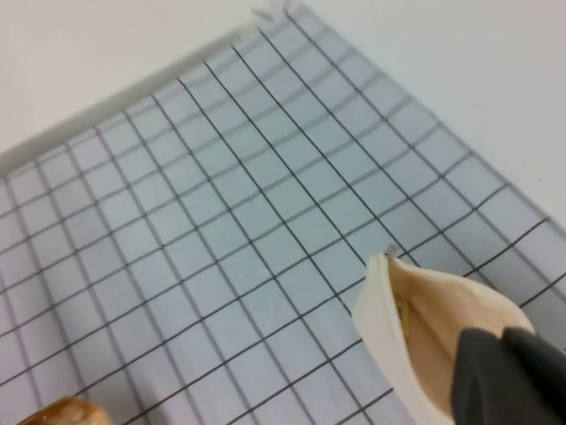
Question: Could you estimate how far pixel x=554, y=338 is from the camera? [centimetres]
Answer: about 45.0 centimetres

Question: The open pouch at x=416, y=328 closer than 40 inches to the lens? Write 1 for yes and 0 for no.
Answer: 1

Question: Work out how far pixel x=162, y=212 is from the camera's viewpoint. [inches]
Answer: about 22.8 inches

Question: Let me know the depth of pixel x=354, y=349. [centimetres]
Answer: about 47.2 centimetres

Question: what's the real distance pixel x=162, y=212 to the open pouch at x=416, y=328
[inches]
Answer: about 11.5 inches

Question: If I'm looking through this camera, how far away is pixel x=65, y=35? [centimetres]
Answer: about 62.9 centimetres

